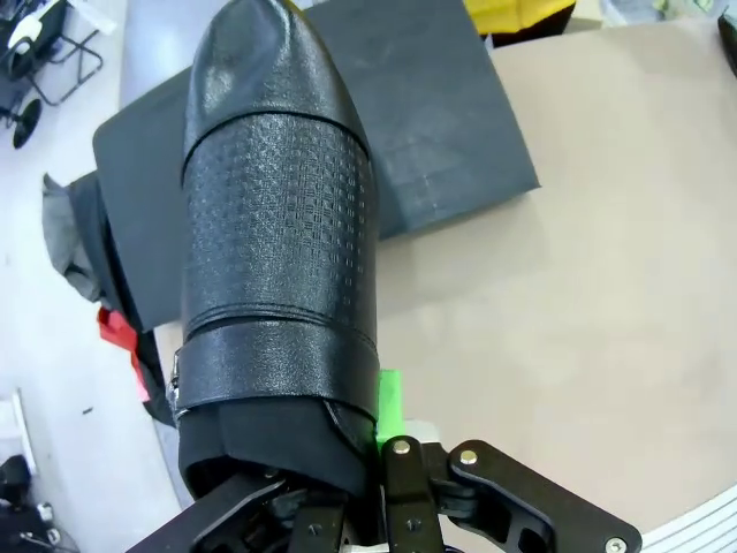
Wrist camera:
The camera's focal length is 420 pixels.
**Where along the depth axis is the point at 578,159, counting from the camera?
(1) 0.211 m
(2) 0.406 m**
2

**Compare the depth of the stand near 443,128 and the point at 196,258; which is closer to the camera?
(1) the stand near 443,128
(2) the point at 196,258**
2

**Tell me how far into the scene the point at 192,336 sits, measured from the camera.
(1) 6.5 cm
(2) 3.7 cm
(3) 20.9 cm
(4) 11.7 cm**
4

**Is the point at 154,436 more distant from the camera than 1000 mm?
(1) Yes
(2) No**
1

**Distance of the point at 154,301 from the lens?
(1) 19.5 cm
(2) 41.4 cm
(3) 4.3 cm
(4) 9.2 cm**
2

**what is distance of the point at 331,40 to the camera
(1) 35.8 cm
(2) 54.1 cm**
1

